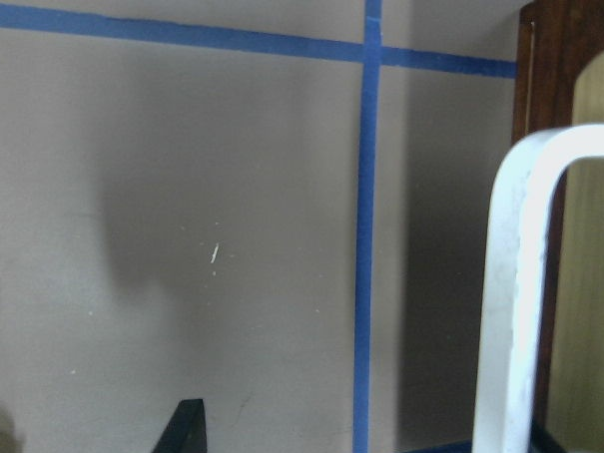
Q: how much to nudge the hand left or right for the white handle @ (x=512, y=299)
(Unit: inches)
A: Right 1.9 inches.
Q: Quick one: in the hand's frame, is the white handle @ (x=512, y=299) up or down from the tool line, and how far in inches?
A: Up 1.7 inches.
